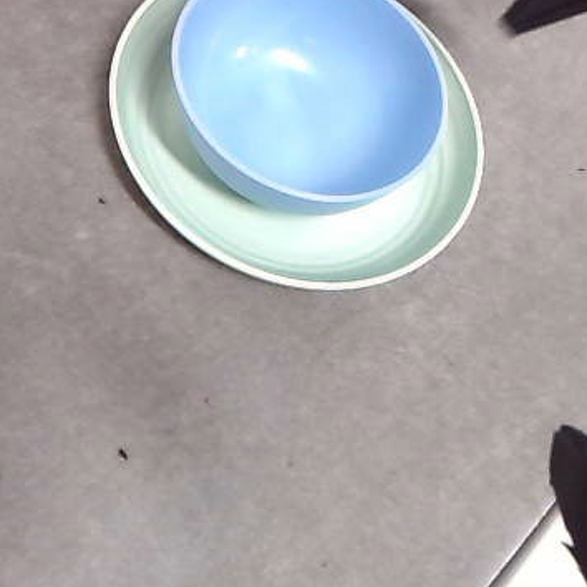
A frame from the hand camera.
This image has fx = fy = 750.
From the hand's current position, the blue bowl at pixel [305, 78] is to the right.
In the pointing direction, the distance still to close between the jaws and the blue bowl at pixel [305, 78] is 32cm.
